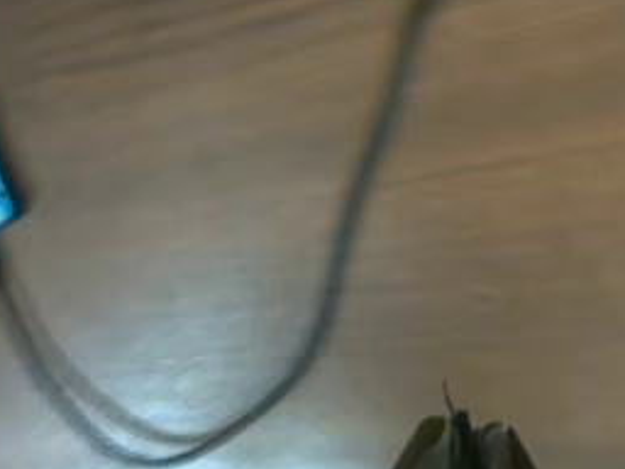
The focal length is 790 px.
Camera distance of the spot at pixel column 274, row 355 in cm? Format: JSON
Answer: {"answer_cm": 35.5}
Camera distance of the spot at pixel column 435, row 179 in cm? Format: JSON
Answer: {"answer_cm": 28.9}
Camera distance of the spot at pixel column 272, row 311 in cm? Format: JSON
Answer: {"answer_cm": 34.8}
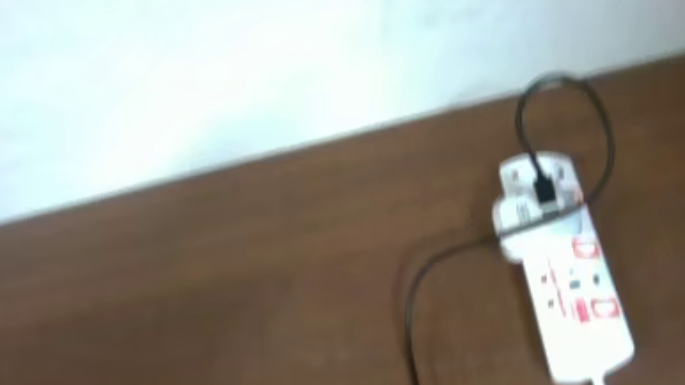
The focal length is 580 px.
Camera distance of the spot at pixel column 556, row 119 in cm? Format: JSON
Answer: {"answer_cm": 58.0}
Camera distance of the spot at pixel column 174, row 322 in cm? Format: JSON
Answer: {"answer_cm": 58.6}
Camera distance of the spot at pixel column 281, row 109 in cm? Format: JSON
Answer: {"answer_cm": 62.7}
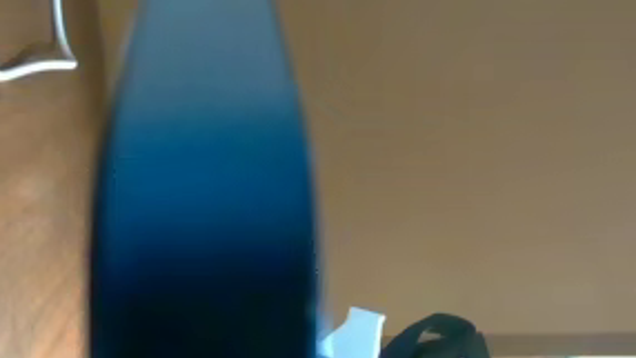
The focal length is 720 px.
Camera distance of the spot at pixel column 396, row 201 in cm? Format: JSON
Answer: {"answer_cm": 94.6}
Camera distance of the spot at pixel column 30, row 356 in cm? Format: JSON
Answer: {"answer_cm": 58.0}
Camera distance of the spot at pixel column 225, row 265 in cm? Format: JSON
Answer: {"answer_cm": 5.3}
